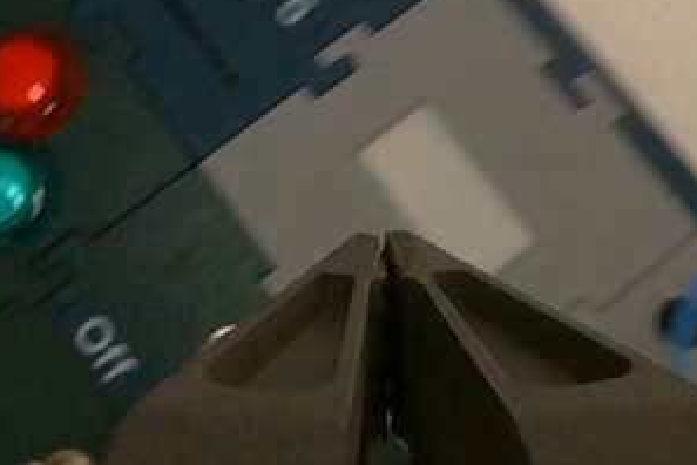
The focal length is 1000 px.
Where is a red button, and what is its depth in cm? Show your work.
Pixel: (29, 81)
Edge pixels: (14, 138), (40, 33)
Apparent size = √((40 - 14)² + (138 - 33)²) = 108 px
Real size ≈ 3.1 cm
Depth = focal length × real size / apparent size = 1000 × 3.1 / 108 = 28.7 cm
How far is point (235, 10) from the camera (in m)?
0.295
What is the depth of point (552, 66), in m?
0.287
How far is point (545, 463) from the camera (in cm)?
7.4
